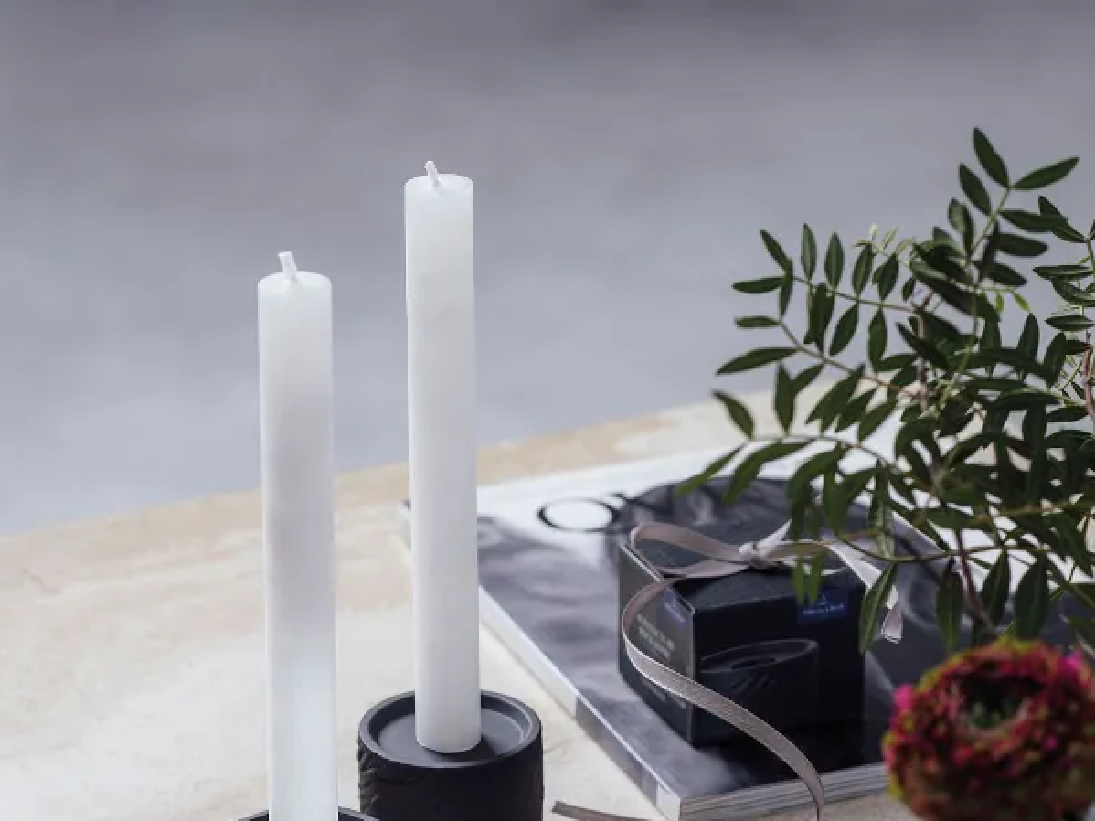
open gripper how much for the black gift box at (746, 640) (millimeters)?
99 mm.
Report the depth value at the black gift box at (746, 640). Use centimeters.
142.1 cm.
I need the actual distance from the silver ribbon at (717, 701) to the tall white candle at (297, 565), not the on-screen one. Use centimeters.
24.8 cm.
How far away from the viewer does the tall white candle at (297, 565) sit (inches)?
48.5 in.
